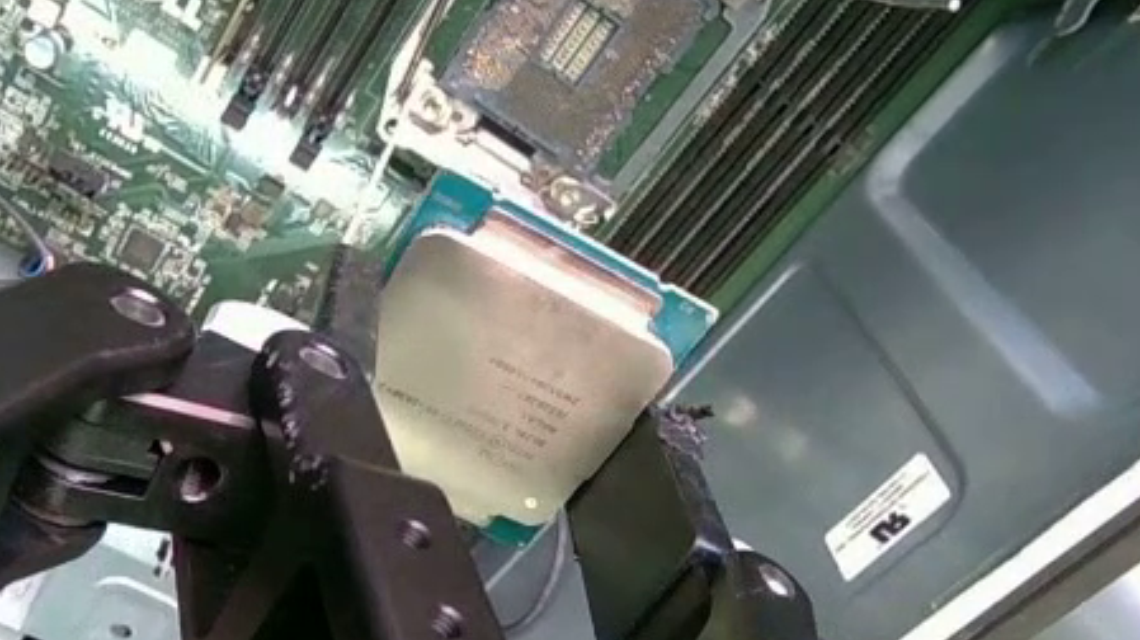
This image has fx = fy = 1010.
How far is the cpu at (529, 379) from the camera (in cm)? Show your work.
Physical size ≈ 4.2 cm
Opposite edges: (381, 292), (627, 436)
Apparent size = √((627 − 381)² + (436 − 292)²) = 285 px
Distance from the camera = focal length × physical size / apparent size = 1010 × 4.2 / 285 = 14.9 cm
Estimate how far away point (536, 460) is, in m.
0.153
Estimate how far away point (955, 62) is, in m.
0.271
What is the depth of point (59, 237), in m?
0.305
